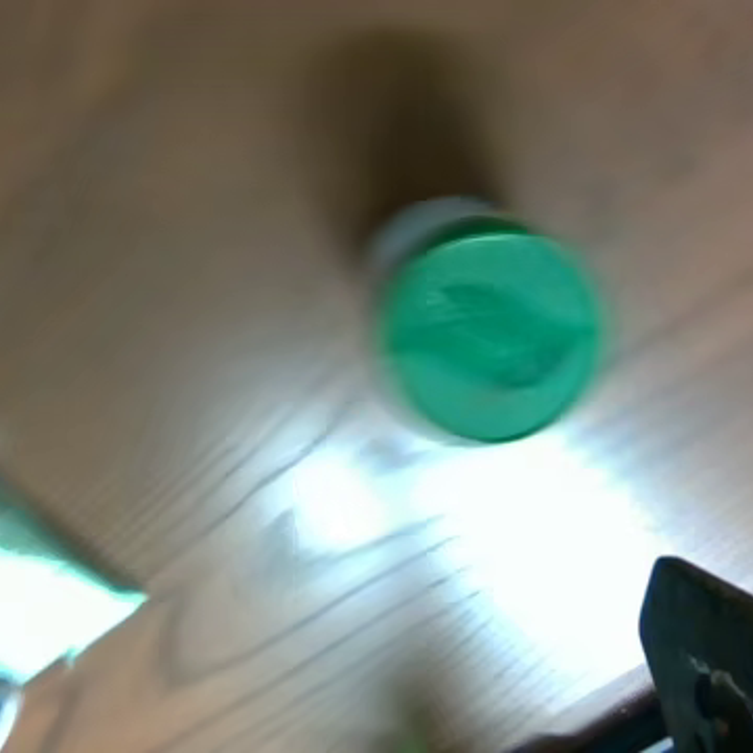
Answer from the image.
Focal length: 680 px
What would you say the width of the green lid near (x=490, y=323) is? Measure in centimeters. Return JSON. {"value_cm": 5.9}
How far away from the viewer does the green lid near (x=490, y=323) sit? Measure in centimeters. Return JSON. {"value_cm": 19.0}
